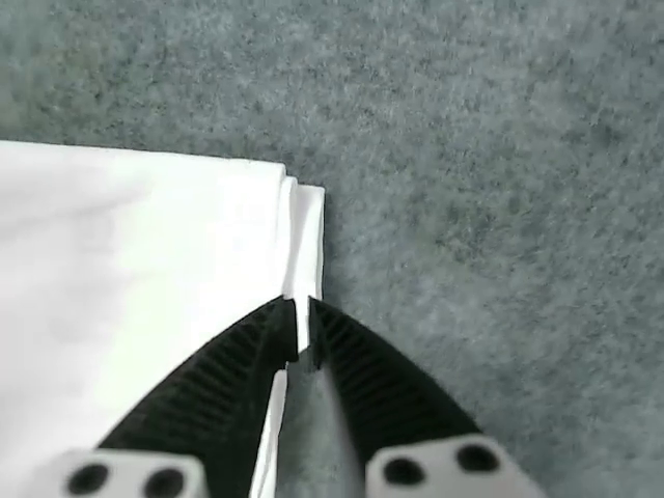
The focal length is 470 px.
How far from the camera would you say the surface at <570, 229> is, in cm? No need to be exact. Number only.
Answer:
19
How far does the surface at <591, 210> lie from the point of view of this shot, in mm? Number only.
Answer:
184
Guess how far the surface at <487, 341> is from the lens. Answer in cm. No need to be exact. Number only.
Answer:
20
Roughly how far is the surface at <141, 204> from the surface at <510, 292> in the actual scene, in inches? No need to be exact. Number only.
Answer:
6
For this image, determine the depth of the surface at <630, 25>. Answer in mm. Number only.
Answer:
169
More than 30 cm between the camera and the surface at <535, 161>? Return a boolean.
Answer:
false
